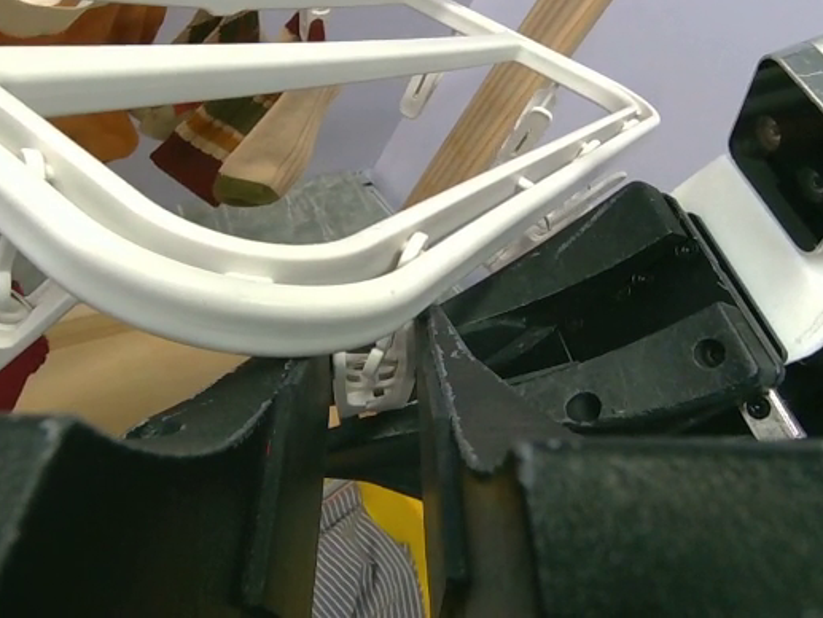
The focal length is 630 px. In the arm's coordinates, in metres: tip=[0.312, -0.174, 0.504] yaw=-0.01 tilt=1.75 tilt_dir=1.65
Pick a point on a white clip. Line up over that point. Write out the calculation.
White clip: at (376, 379)
Spot straight below the gripper: (378, 313)
Error right in the picture: about 0.010 m
Error up in the picture: about -0.001 m
Picture right, in the arm's axes = (cos(yaw), sin(yaw)) = (cos(-0.01), sin(-0.01)) = (1.000, -0.010)
Picture up, in the arm's axes = (-sin(yaw), cos(yaw)) = (0.010, 1.000)
Move = error right * picture right + error up * picture up = 0.010 * (1.000, -0.010) + (-0.001) * (0.010, 1.000) = (0.010, -0.001) m
Target = tip + move = (0.312, -0.174) + (0.010, -0.001) = (0.322, -0.175) m
Length of the move = sqrt(0.010^2 + (-0.001)^2) = 0.010 m
Lined up to begin with (within 0.02 m)? 0.010 < 0.02, so yes
